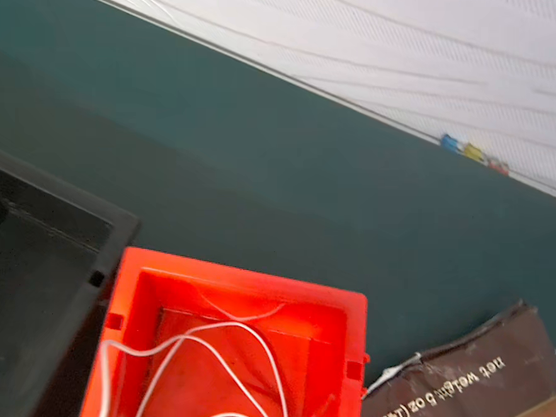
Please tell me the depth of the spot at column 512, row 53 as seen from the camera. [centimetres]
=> 31.6
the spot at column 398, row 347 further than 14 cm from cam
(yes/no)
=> yes
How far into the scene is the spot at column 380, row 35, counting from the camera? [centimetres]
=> 34.2
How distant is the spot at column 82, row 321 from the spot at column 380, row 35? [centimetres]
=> 28.2
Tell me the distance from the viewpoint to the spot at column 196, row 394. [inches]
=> 9.7
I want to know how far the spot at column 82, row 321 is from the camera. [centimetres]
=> 18.5
